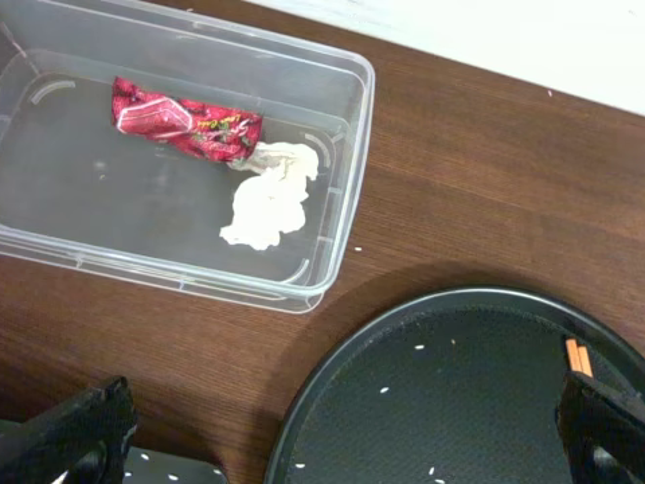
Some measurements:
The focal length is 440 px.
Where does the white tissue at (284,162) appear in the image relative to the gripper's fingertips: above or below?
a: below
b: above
b
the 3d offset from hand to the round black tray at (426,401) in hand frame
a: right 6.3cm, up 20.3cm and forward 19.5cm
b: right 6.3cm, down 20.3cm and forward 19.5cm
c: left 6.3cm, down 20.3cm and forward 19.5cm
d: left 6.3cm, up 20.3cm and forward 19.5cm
b
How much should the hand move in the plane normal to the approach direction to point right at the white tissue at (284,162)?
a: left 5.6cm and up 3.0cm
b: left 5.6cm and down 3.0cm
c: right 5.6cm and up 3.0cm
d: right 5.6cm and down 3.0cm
b
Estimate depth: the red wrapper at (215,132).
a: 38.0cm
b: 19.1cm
a
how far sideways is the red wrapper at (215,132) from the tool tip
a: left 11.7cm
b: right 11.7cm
a
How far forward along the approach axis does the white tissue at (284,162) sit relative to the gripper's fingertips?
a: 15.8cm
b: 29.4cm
b
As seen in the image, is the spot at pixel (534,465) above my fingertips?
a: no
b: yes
a
